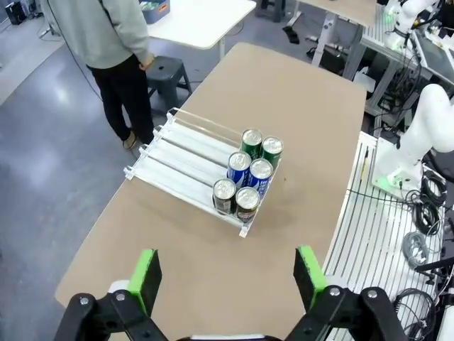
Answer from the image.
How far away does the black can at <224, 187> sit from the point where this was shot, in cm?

56.5 centimetres

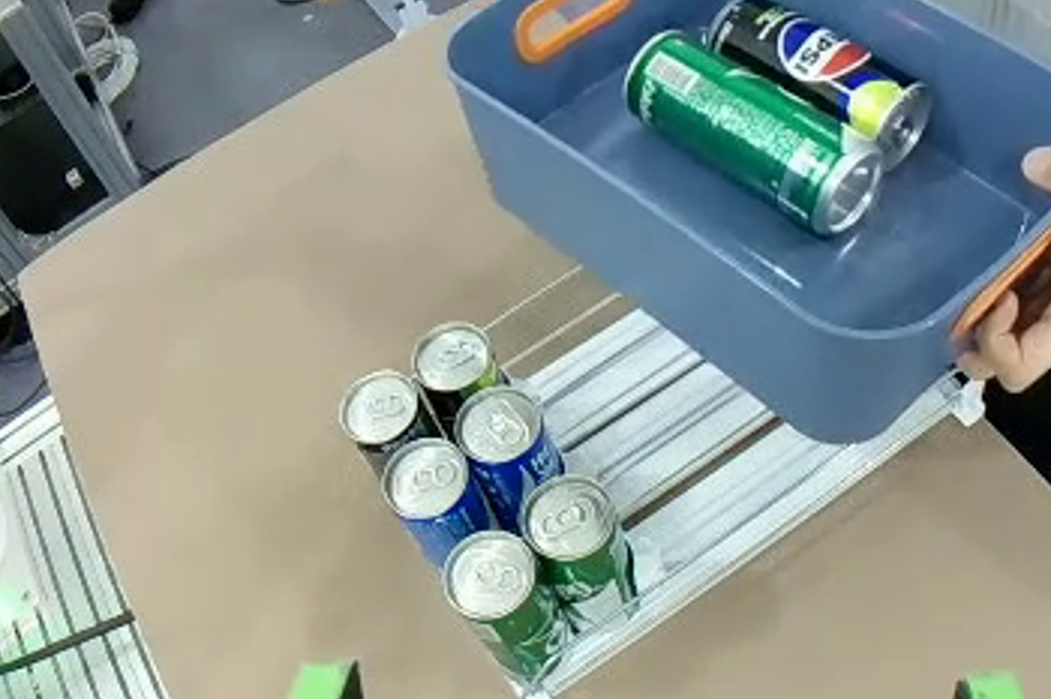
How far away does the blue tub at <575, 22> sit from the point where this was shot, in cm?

55.5 centimetres

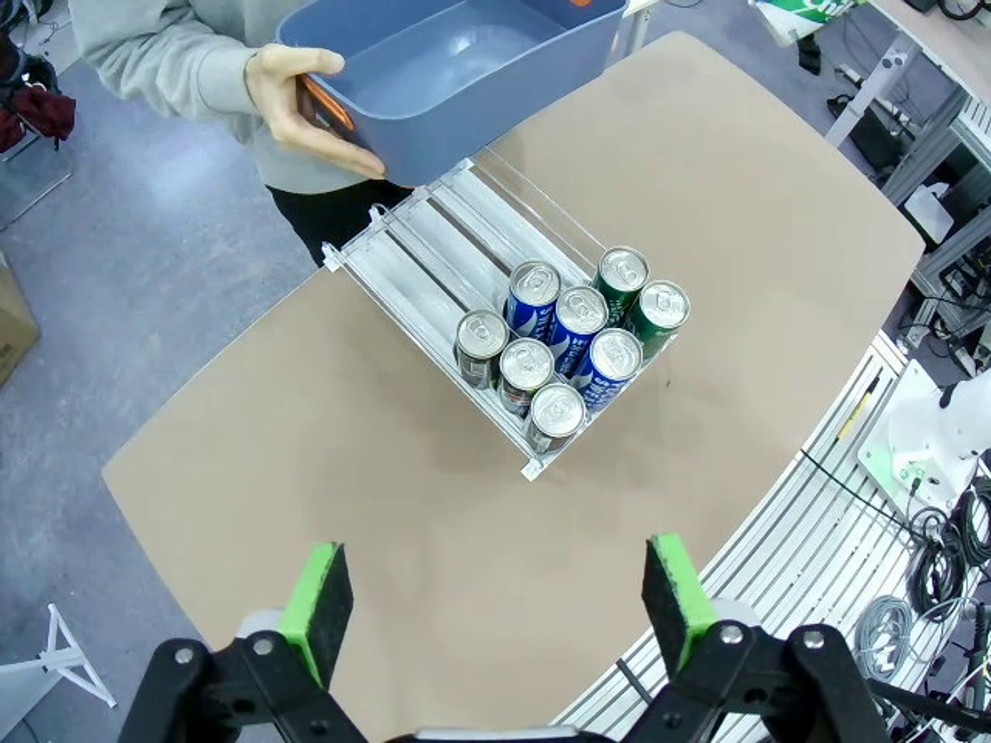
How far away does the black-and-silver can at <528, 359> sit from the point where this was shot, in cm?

53.0 centimetres

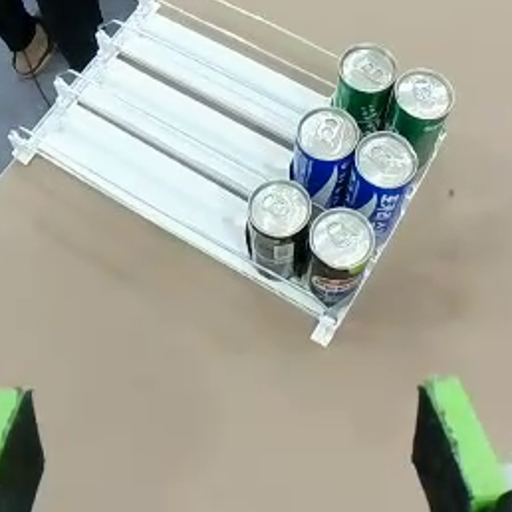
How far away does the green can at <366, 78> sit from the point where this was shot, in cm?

60.2 centimetres

